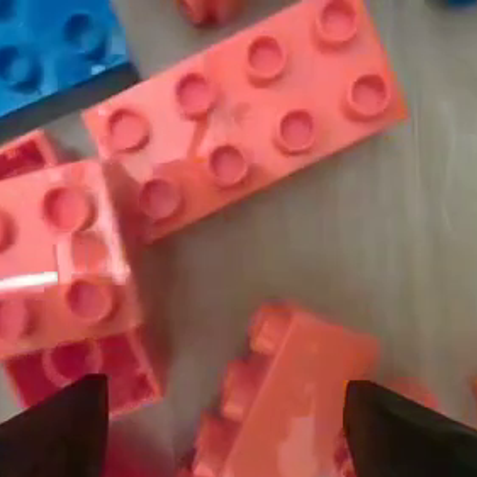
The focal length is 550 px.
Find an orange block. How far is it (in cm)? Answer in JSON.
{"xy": [287, 92], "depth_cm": 11.2}
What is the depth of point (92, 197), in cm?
9.7
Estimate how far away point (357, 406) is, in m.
0.11
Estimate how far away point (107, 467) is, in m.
0.14
